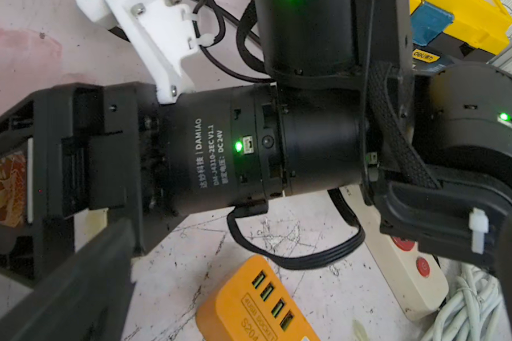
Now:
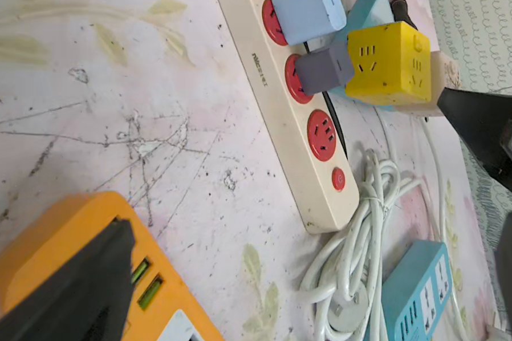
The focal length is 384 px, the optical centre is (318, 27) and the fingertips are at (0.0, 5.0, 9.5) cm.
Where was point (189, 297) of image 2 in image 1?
[311, 332]
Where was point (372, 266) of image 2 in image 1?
out of view
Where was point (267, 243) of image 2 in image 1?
[372, 322]
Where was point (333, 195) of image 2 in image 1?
[420, 280]
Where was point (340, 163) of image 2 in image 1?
[423, 255]
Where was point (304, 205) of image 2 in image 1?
[399, 292]
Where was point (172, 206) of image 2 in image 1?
[295, 282]
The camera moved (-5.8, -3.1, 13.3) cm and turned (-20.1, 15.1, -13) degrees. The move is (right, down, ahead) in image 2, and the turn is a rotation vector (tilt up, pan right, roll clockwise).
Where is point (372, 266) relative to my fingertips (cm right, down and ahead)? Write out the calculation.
In image 1: out of view, so can't triangulate
Depth ≈ 31.2 cm
Right of the camera ≈ 4.4 cm
Down from the camera ≈ 18.2 cm
Offset = (right, down, depth) - fingertips = (4.4, 18.2, 31.2) - (0.0, 5.0, 9.5) = (4.4, 13.2, 21.7) cm
Between the fingers? no
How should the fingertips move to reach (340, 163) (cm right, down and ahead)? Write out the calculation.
In image 1: (423, 255)
Lens distortion: small, but non-square pixels can throw off triangulation
Depth ≈ 31.3 cm
Right of the camera ≈ 1.8 cm
Down from the camera ≈ 10.4 cm
Offset = (right, down, depth) - fingertips = (1.8, 10.4, 31.3) - (0.0, 5.0, 9.5) = (1.8, 5.4, 21.8) cm
Between the fingers? no
